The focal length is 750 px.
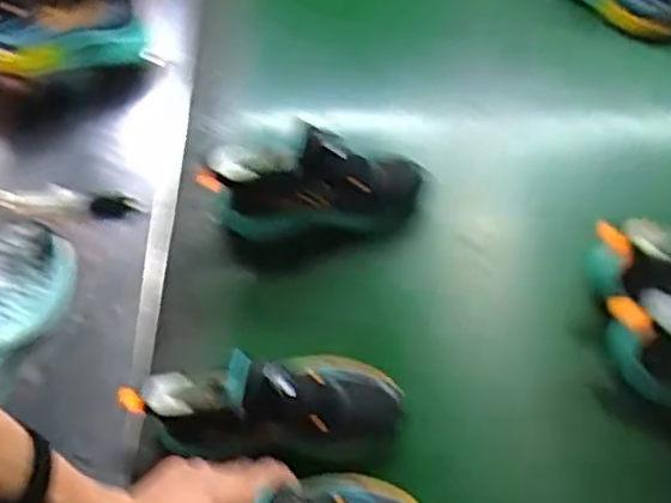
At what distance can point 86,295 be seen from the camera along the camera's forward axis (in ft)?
2.56

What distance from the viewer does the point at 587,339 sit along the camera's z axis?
2.451 feet

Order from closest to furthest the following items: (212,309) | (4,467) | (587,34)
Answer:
1. (4,467)
2. (212,309)
3. (587,34)

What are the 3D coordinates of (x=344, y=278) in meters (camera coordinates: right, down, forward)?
(0.010, 0.031, 0.849)

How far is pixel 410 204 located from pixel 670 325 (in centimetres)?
30.0

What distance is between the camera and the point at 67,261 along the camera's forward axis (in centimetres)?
77.3

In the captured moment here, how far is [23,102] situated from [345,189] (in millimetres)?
493

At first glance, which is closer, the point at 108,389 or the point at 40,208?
the point at 108,389

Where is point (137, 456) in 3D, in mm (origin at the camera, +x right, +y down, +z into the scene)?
(-191, 198, 719)

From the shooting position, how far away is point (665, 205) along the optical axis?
1.16 meters

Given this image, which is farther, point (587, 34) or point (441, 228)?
point (587, 34)

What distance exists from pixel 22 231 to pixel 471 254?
487 millimetres

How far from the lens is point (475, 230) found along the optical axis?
0.87m

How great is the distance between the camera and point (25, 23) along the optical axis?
0.82 m

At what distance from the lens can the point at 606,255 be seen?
726 mm

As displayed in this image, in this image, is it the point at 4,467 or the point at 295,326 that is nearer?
the point at 4,467

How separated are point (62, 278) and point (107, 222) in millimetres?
82

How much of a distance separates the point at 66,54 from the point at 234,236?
29.7cm

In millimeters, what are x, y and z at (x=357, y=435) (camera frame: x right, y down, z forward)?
(21, 170, 690)

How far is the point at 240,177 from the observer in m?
0.77

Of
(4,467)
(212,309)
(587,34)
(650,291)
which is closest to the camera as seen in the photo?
(4,467)

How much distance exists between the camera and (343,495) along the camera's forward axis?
0.65 m

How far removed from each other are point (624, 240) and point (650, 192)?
0.51 meters
